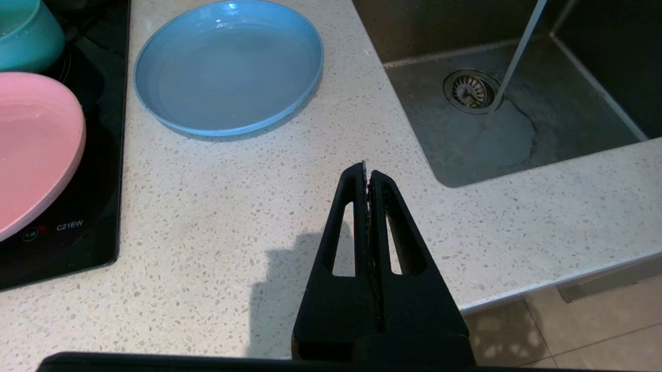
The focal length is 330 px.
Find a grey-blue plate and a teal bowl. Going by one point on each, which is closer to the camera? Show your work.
Grey-blue plate: at (227, 67), depth ≈ 37.7 cm
Teal bowl: at (25, 31), depth ≈ 33.0 cm
Comparison: 33.0 < 37.7
Closer to the camera: teal bowl
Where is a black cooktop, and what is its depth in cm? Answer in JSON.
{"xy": [77, 243], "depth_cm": 28.6}
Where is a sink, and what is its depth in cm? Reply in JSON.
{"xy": [569, 128], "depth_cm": 59.6}
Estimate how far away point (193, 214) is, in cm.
30.8
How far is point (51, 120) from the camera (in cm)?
32.1
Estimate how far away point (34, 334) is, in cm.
26.4
